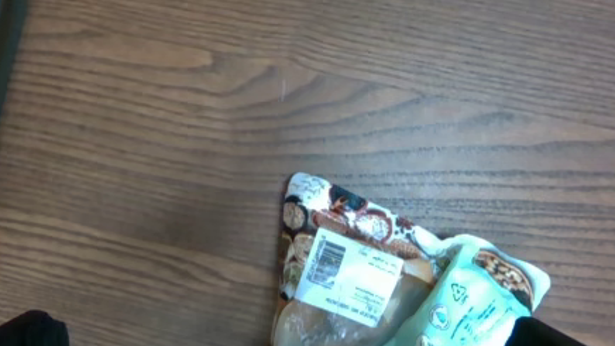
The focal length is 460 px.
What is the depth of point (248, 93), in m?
0.282
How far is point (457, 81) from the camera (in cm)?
27.6
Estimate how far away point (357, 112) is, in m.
0.278
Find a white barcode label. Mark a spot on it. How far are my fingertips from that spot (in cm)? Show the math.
Where the fingertips would meet: at (275, 338), depth ~ 9.5 cm
White barcode label: at (351, 273), depth ~ 24.0 cm
Ahead = object depth - fingertip depth = 24.0 - 9.5 = 14.5 cm
Right of the fingertips ~ 3.8 cm
Down from the fingertips ~ 1.7 cm
Straight-line distance = sqrt(ahead**2 + right**2 + down**2) = sqrt(14.5**2 + 3.8**2 + 1.7**2) = 15.1 cm
